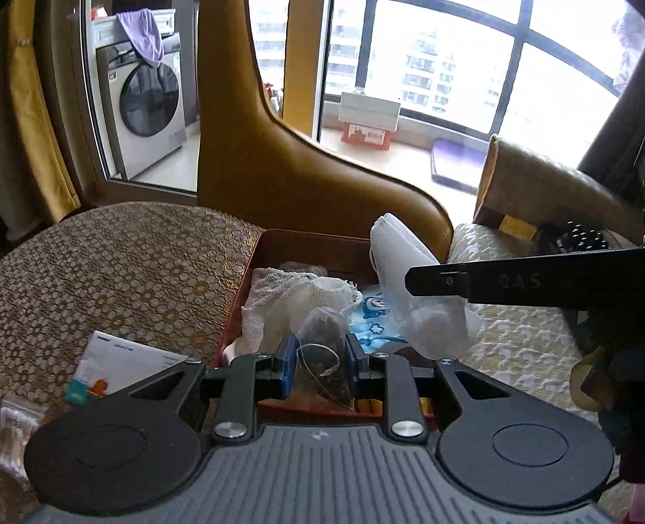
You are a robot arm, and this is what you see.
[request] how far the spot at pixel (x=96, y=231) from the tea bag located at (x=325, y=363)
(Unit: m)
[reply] The distance is about 0.44 m.
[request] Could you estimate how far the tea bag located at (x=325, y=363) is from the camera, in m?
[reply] Around 0.14 m.
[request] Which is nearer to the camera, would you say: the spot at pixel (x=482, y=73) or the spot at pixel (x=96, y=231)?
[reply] Should be the spot at pixel (x=96, y=231).
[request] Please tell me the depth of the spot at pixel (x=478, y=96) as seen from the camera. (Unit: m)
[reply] It's about 1.77 m away.
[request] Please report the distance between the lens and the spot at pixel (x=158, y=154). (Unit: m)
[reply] The spot at pixel (x=158, y=154) sits about 1.61 m away.
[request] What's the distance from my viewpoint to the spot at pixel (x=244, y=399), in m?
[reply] It's 0.07 m away.
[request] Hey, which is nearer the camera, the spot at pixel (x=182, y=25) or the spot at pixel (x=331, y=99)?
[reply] Should be the spot at pixel (x=182, y=25).
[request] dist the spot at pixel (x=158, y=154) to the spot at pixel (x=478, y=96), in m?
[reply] About 2.28 m, straight-line.
